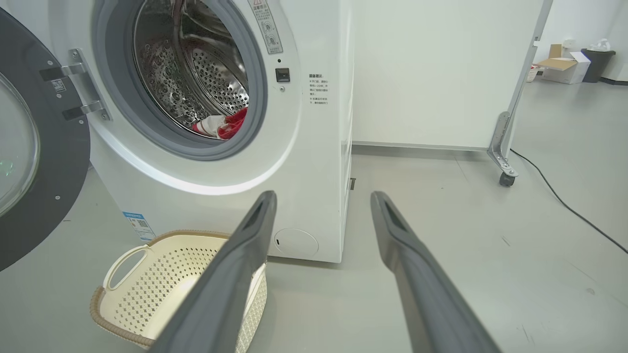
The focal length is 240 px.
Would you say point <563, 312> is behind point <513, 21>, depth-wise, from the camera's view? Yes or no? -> no
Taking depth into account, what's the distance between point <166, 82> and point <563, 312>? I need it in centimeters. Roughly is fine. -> Just about 110 centimetres.
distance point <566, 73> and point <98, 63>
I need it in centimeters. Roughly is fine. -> About 313 centimetres, straight-line.
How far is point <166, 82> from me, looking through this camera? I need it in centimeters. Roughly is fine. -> Roughly 66 centimetres from the viewpoint.
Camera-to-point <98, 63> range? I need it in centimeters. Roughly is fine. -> 40 centimetres, roughly.
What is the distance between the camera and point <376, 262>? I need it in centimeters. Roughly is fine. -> That's 59 centimetres.
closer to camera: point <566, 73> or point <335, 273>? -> Point <335, 273> sits closer.
